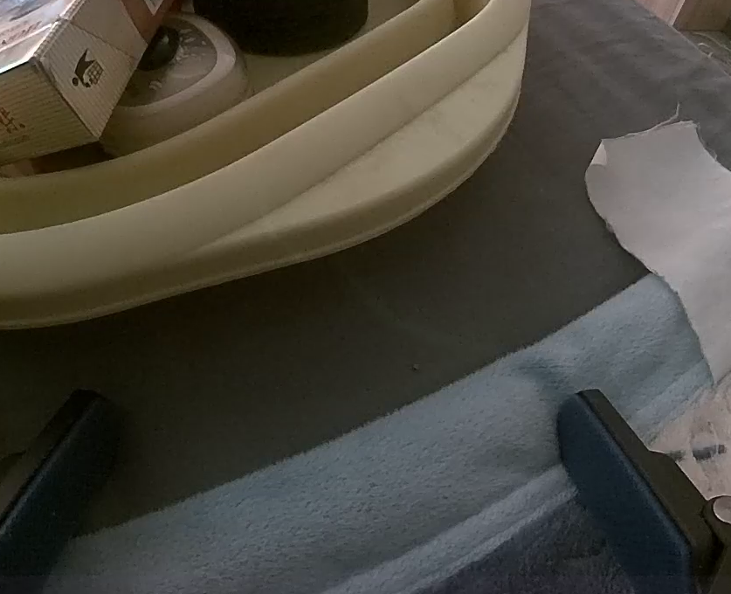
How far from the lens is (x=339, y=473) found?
11.0cm

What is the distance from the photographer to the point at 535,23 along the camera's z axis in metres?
0.215

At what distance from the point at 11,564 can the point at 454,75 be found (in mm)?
137

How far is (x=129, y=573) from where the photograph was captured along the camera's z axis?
92 mm

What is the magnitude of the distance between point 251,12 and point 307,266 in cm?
8.3

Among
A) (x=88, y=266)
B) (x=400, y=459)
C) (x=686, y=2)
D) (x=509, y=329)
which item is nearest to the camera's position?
(x=88, y=266)

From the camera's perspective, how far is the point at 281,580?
96mm

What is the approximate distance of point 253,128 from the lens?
0.361ft

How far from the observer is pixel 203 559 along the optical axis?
0.096 meters

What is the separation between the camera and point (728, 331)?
135mm

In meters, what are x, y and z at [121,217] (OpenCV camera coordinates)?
(-0.043, -0.014, 0.089)

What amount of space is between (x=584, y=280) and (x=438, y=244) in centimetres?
4.4

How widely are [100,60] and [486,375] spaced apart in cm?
10.9

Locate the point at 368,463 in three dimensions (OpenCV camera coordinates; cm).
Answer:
(0.1, 3.5, 11.2)

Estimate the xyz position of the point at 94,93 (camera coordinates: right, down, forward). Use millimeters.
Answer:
(-52, -38, 89)

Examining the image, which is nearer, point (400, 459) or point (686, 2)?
point (400, 459)

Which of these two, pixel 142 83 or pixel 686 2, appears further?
pixel 686 2

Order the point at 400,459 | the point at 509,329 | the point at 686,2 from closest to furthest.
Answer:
the point at 400,459 < the point at 509,329 < the point at 686,2

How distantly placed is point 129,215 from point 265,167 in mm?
28

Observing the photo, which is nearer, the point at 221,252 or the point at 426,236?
the point at 221,252

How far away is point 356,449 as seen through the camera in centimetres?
11.3

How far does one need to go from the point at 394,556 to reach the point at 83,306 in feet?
0.253

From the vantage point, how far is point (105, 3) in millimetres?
89
